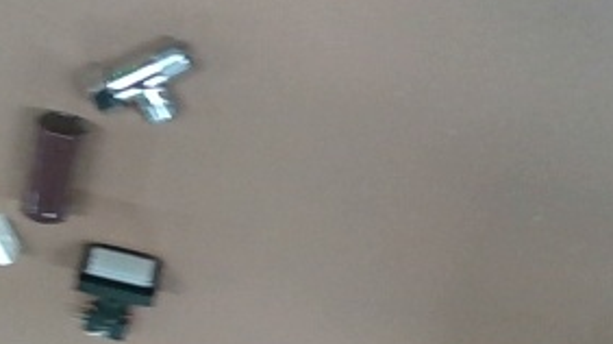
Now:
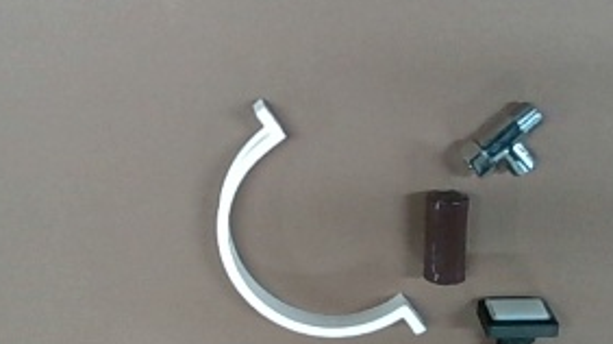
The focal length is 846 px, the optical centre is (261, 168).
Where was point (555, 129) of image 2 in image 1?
[207, 81]
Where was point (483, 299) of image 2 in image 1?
[92, 244]
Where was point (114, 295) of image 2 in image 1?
out of view
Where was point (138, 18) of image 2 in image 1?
out of view
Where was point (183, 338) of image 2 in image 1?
out of view
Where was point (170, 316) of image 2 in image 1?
out of view
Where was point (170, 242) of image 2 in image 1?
out of view
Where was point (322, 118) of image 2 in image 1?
out of view
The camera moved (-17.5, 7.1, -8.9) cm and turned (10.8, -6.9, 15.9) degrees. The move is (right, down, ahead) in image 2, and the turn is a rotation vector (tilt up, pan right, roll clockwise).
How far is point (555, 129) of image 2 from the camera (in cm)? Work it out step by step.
Match in image 1: (207, 81)
Lens distortion: small
Corrected for the turn = (207, 81) rotated by (-10.8, 6.9, -15.9) degrees = (308, 243)
Disparity in x = 308 - 555 = -247 px
Pixels from centre = 308 - 261 = 47 px
Depth = (focal length * move right - pixels from centre * move ahead) / disparity = (846 * (-17.5) - 47 * (-8.9)) / (-247) = (-14805 - (-418.3)) / (-247) = -14386.7 / (-247) = 58.2 cm
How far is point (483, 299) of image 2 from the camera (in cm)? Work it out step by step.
Match in image 1: (92, 244)
Lens distortion: small
Corrected for the turn = (92, 244) rotated by (-10.8, 6.9, -15.9) degrees = (241, 436)
Disparity in x = 241 - 483 = -242 px
Pixels from centre = 241 - 261 = -20 px
Depth = (focal length * move right - pixels from centre * move ahead) / disparity = (846 * (-17.5) - (-20) * (-8.9)) / (-242) = (-14805 - 178) / (-242) = -14983 / (-242) = 61.9 cm
